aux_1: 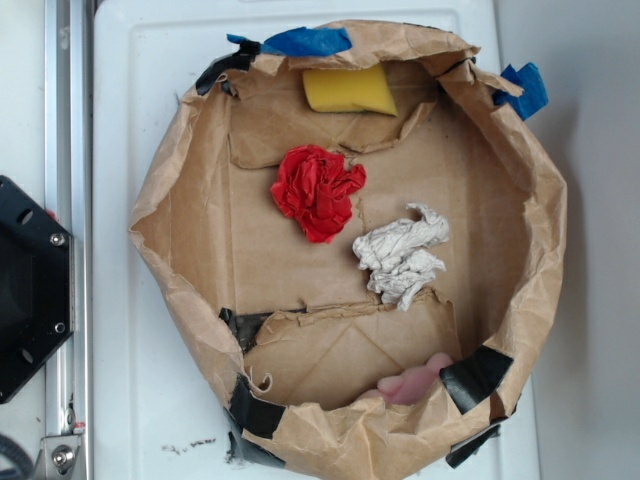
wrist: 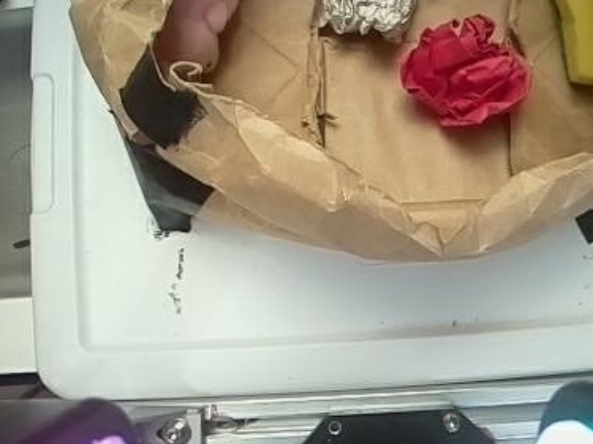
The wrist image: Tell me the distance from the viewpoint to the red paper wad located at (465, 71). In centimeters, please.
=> 24.8 cm
